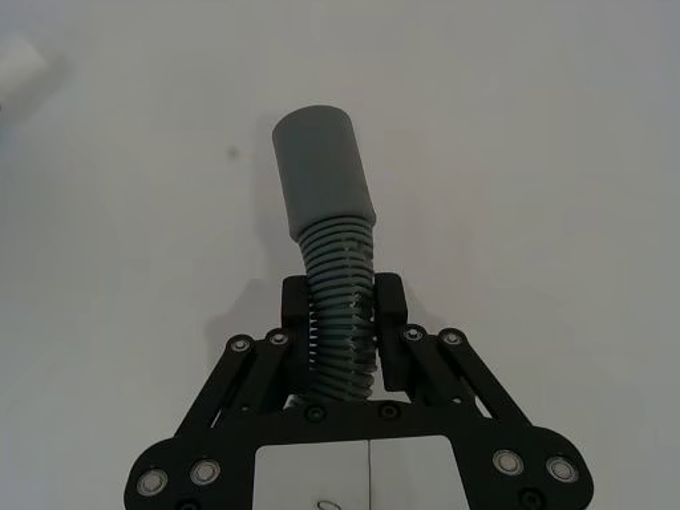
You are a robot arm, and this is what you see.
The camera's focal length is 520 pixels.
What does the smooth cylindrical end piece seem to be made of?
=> It seems to be made of grey plastic or rubber.
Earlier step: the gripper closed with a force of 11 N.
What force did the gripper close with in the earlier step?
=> 11 N
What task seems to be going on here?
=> The gripper seems to be grasping a flexible ribbed hose, perhaps to pick it up or move it.
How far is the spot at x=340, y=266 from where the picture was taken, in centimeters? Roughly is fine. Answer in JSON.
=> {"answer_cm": 16}
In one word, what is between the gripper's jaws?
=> Hose
